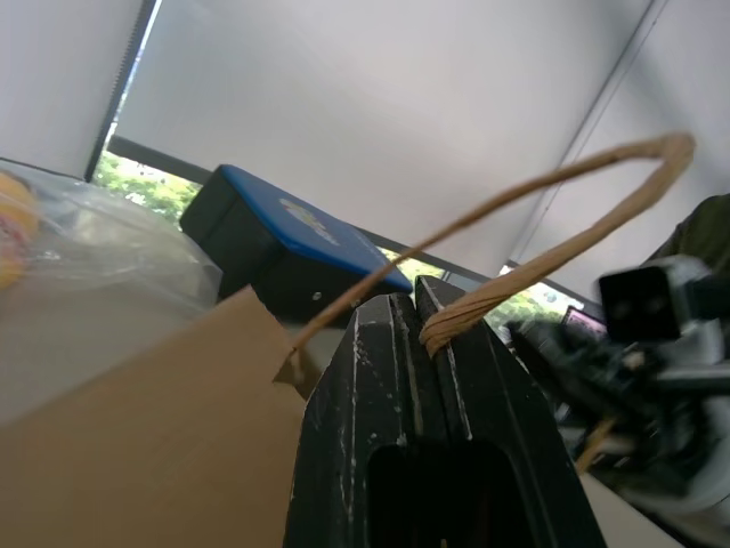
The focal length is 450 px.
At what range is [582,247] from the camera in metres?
0.072

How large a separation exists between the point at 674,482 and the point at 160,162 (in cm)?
75.3

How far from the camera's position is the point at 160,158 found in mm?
714

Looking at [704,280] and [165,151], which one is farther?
[165,151]

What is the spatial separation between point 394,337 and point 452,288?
0.71 inches

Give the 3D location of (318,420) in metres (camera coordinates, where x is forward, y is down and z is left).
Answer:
(0.061, 0.020, 0.007)

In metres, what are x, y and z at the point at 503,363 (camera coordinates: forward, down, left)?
(0.065, 0.013, -0.020)

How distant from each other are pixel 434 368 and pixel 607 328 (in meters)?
0.205

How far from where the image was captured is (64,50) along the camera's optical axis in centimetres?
57.0

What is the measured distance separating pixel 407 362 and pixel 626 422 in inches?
7.24

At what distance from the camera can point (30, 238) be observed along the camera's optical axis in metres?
0.361

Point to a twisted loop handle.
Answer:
(513, 194)

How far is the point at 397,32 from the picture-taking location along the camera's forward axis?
0.856 metres

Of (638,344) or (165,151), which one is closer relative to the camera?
(638,344)

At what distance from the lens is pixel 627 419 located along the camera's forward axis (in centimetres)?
20.1

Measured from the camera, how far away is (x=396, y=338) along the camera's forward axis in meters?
0.068

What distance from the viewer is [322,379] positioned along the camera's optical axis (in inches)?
2.68
